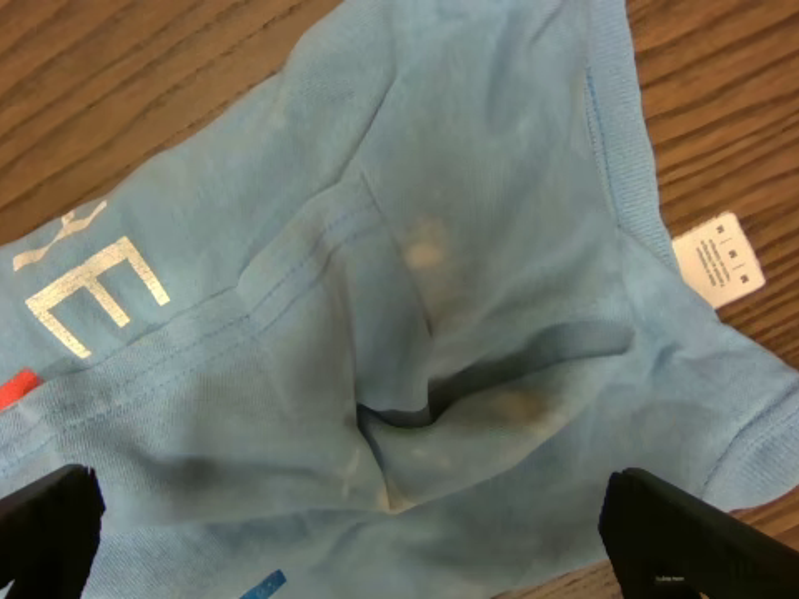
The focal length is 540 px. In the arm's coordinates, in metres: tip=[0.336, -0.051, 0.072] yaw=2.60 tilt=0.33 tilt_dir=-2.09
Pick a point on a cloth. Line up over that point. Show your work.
Cloth: pixel (353, 340)
Where the gripper would land: (353, 396)
Offset right in the image ~ 0.000 m
Offset up in the image ~ 0.017 m
Image right, in the arm's axes = (cos(yaw), sin(yaw)) = (cos(2.60), sin(2.60)) = (-0.857, 0.516)
Image up, in the arm's axes = (-sin(yaw), cos(yaw)) = (-0.516, -0.857)
Move = offset right * image right + offset up * image up = 0.000 * (-0.857, 0.516) + 0.017 * (-0.516, -0.857) = (-0.009, -0.015) m
Target = tip + move = (0.336, -0.051) + (-0.009, -0.015) = (0.327, -0.066) m
Distance to move = sqrt((-0.009)**2 + (-0.015)**2) = 0.017 m
Already lined up (within 0.02 m)? 0.017 < 0.02, so yes
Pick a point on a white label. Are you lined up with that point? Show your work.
White label: pixel (713, 248)
Where the gripper would land: (353, 396)
Offset right in the image ~ 0.114 m
Offset up in the image ~ 0.044 m
Image right, in the arm's axes = (cos(yaw), sin(yaw)) = (cos(2.60), sin(2.60)) = (-0.857, 0.516)
Image up, in the arm's axes = (-sin(yaw), cos(yaw)) = (-0.516, -0.857)
Move = offset right * image right + offset up * image up = 0.114 * (-0.857, 0.516) + 0.044 * (-0.516, -0.857) = (-0.120, 0.021) m
Target = tip + move = (0.336, -0.051) + (-0.120, 0.021) = (0.216, -0.030) m
Distance to move = sqrt((-0.120)**2 + 0.021**2) = 0.122 m
Lined up (within 0.02 m)? 0.122 >= 0.02, so no
